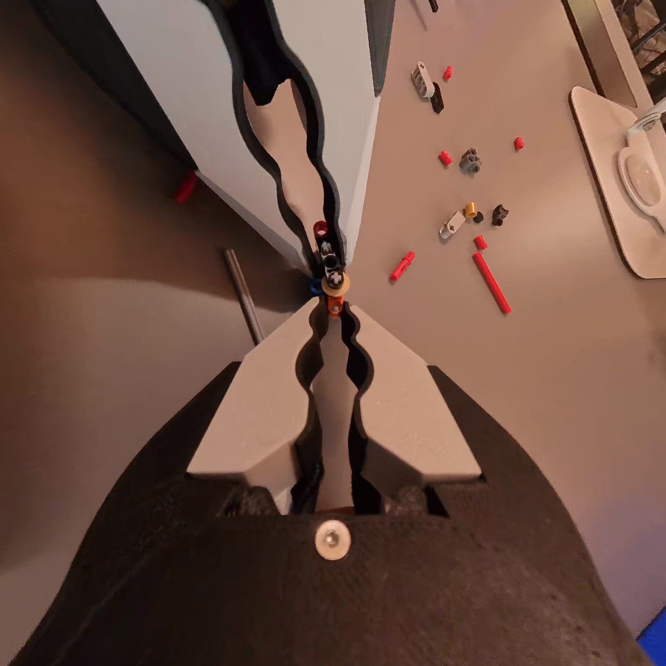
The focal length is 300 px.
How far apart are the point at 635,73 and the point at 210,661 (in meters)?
0.739

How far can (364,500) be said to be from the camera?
5.50 inches

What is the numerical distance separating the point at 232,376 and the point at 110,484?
6.5 centimetres

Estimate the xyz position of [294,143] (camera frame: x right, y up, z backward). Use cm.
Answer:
(-2.2, 10.6, -16.8)

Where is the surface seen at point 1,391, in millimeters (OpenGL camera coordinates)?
(-110, -19, -99)

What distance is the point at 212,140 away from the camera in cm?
9.4

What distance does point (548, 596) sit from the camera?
4.3 cm

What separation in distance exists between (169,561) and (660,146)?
0.667m

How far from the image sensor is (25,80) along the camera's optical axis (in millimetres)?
121

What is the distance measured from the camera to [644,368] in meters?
0.268

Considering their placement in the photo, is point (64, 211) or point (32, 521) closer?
point (32, 521)

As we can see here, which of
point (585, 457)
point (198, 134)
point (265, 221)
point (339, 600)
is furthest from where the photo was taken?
point (585, 457)

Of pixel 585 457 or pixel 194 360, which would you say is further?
pixel 585 457

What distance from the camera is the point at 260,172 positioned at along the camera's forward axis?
102 mm

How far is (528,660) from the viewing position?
1.48 inches

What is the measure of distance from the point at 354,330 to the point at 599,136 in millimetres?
417

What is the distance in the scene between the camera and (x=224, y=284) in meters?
0.136

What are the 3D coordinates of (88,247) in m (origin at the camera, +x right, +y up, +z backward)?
(-0.096, 0.033, -0.118)

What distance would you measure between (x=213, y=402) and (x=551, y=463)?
0.221 m

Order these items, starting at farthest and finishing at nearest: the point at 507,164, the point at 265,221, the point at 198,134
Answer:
the point at 507,164, the point at 265,221, the point at 198,134

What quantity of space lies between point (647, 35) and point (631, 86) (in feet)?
3.752

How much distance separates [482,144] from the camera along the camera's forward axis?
0.241 metres

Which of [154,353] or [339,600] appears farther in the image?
[154,353]
